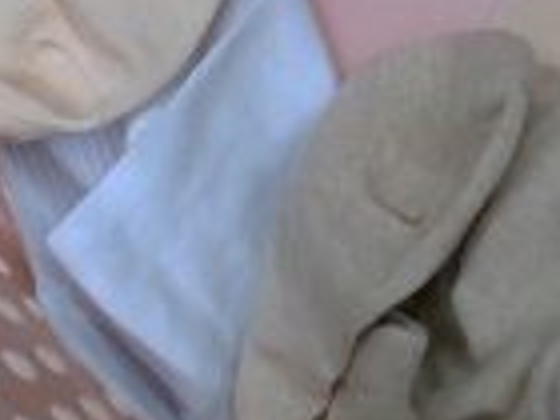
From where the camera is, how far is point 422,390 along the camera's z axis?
166 mm

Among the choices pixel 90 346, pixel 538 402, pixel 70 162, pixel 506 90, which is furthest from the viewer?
pixel 70 162

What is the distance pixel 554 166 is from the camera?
167 mm

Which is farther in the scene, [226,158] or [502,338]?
[226,158]

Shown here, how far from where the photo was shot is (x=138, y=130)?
20.3cm

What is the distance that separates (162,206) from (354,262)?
0.152 feet

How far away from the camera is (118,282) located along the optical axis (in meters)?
0.19

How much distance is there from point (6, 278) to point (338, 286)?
3.19 inches

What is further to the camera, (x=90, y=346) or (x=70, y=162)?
(x=70, y=162)

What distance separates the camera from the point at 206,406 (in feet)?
0.65

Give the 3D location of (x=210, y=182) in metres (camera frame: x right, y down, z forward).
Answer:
(-0.016, -0.006, 0.203)

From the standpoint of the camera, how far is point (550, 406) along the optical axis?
0.456 feet

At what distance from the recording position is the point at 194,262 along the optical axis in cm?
20.1

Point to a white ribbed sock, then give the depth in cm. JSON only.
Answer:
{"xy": [194, 214], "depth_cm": 20.1}

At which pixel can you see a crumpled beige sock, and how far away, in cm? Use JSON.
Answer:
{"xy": [486, 306], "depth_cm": 15.7}

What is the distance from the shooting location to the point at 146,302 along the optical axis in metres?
0.19

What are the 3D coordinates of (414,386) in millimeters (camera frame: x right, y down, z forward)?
(26, 34, 166)
